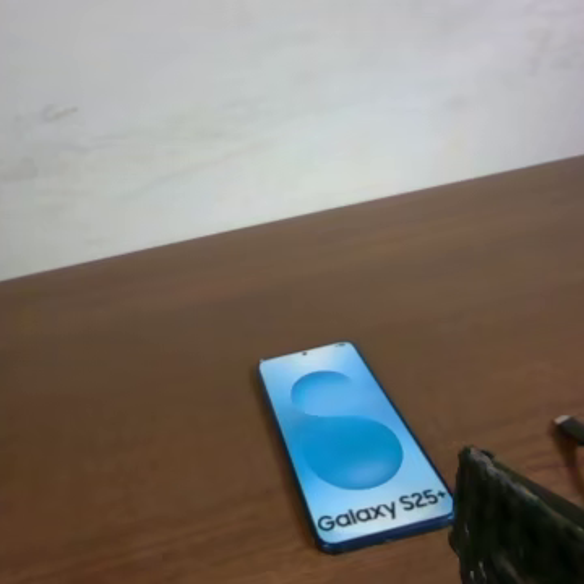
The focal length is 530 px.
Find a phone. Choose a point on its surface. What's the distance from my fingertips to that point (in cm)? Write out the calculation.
Where the fingertips would meet: pixel (210, 480), depth ≈ 9.5 cm
Phone: pixel (370, 484), depth ≈ 28.8 cm
Forward = object depth − fingertip depth = 28.8 − 9.5 = 19.3 cm
Right of the fingertips ≈ 8.6 cm
Down from the fingertips ≈ 7.1 cm
Total distance = √(forward² + right² + down²) = √(19.3² + 8.6² + 7.1²) = 22.3 cm
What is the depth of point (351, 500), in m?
0.282
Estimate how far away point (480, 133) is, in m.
0.635
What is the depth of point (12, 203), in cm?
58.7
